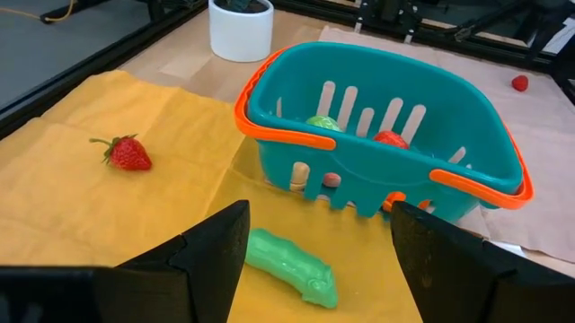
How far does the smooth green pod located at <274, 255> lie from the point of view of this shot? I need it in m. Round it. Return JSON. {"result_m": 0.21}
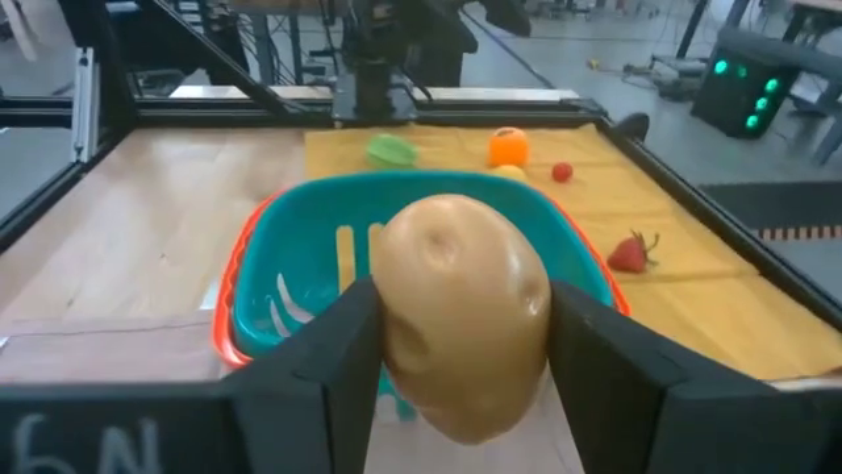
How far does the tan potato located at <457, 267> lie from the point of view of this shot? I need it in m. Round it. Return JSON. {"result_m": 0.09}
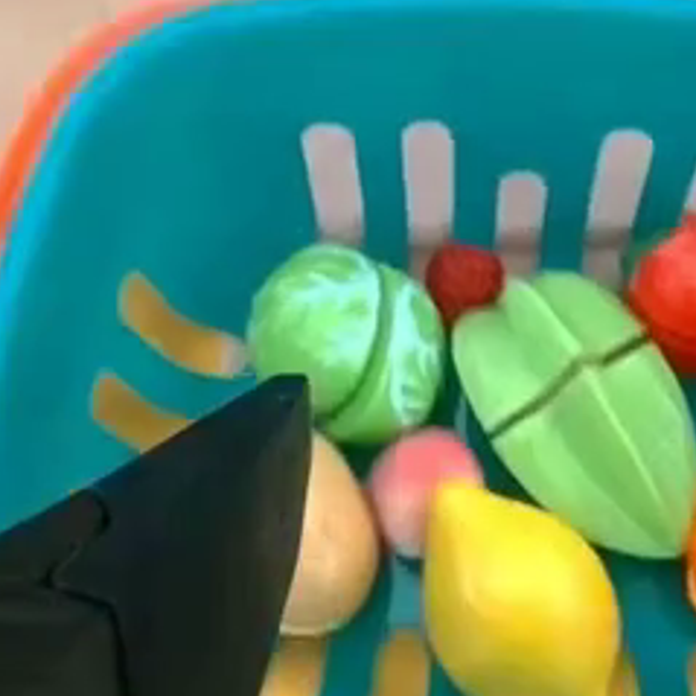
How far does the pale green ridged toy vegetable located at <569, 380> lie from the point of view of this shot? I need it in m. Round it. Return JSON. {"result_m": 0.24}
